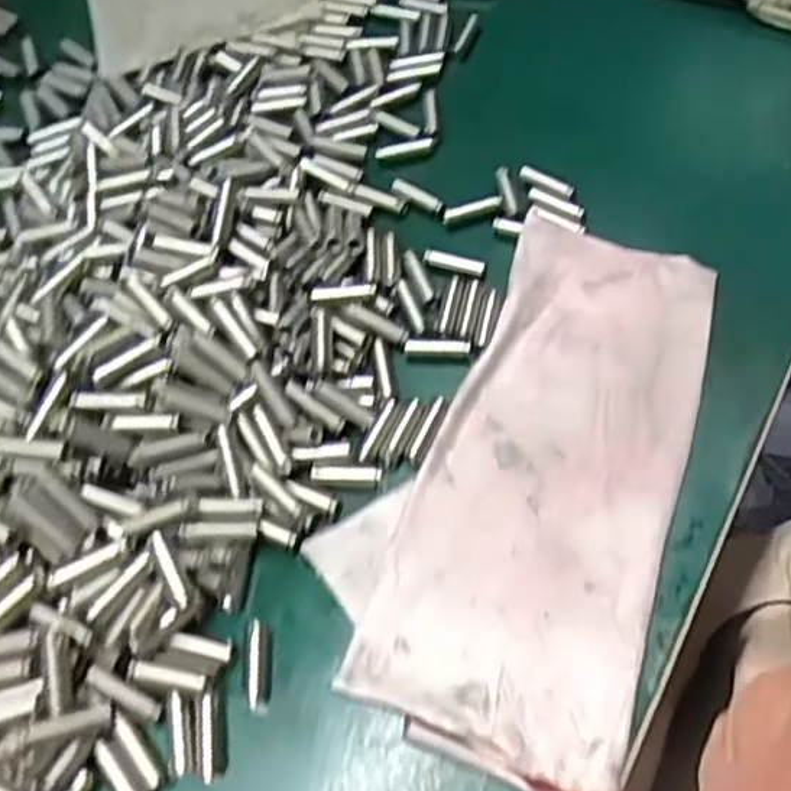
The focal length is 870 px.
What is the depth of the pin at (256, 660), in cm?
27.4
